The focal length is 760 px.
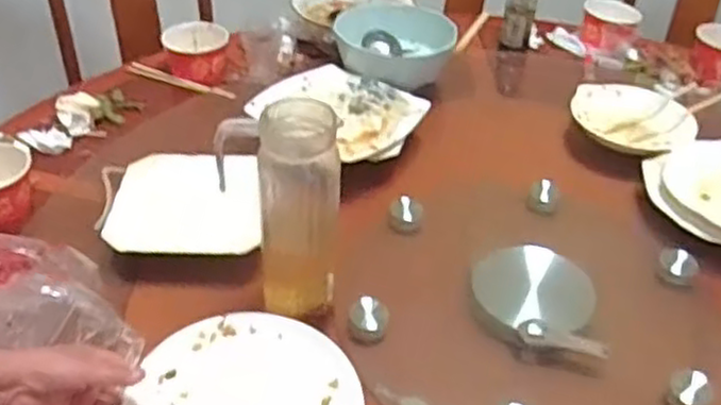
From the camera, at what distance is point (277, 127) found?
76.7 cm

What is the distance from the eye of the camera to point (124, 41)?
1.89 meters

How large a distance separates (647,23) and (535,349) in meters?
1.55

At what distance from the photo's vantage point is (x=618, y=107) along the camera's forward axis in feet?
4.01

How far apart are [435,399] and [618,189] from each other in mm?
428

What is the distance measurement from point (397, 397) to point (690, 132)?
26.00 inches

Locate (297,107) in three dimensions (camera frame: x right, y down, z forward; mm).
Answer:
(-64, -95, 768)

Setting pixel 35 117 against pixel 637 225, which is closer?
pixel 637 225

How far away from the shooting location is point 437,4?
2.15 meters

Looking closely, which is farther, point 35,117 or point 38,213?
point 35,117

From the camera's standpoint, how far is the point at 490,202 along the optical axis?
107.1 cm

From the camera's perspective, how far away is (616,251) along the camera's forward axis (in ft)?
3.26

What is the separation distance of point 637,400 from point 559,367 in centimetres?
8.8

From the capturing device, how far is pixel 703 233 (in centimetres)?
98.8

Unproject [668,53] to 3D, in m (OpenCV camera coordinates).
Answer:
(0.593, -0.287, 1.465)

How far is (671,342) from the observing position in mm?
894

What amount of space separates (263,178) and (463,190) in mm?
397

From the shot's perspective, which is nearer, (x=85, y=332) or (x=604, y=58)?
(x=85, y=332)

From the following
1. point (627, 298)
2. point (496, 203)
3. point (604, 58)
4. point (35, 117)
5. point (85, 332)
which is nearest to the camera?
point (85, 332)

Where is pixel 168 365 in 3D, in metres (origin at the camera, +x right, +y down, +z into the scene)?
(-0.193, 0.163, 0.766)

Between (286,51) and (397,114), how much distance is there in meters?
0.32

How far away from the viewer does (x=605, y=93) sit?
1.25m

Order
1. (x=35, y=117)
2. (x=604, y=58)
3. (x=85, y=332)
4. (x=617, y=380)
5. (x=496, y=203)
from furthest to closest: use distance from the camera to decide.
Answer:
(x=604, y=58) > (x=35, y=117) > (x=496, y=203) > (x=617, y=380) > (x=85, y=332)
